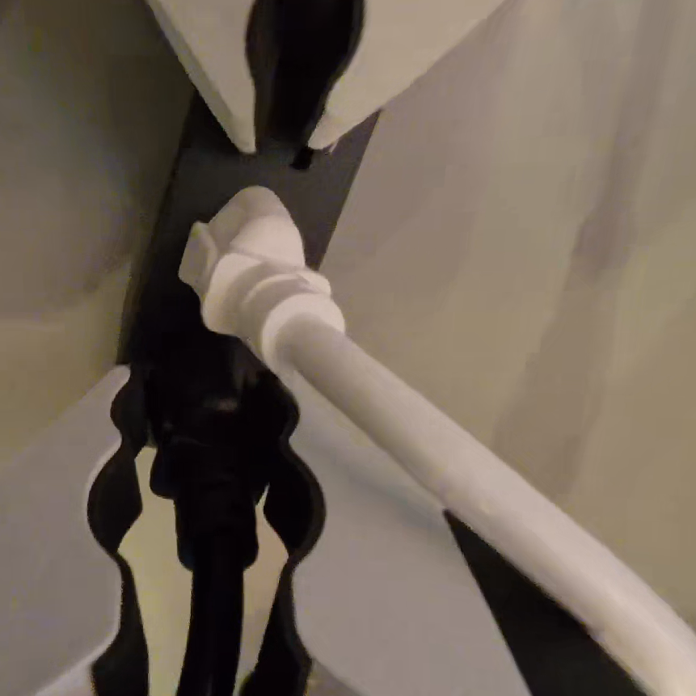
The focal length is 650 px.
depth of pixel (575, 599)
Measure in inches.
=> 3.1
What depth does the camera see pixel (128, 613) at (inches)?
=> 2.7
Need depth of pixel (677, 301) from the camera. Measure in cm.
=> 21.3
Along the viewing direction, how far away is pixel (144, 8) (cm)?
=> 15.2
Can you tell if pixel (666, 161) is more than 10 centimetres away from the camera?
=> Yes.
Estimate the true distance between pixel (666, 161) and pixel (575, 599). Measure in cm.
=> 15.0
